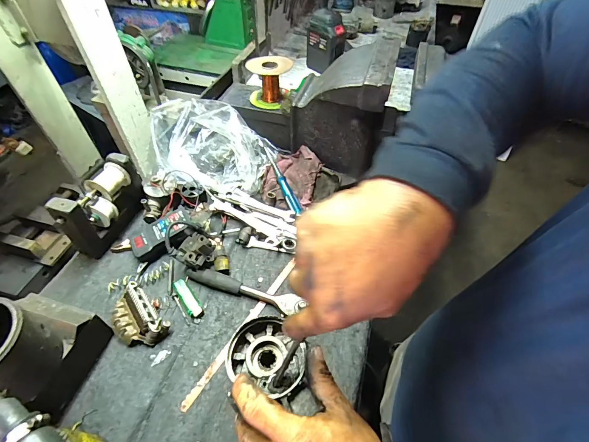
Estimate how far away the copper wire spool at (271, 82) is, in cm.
69.0
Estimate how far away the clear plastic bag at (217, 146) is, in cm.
71.3
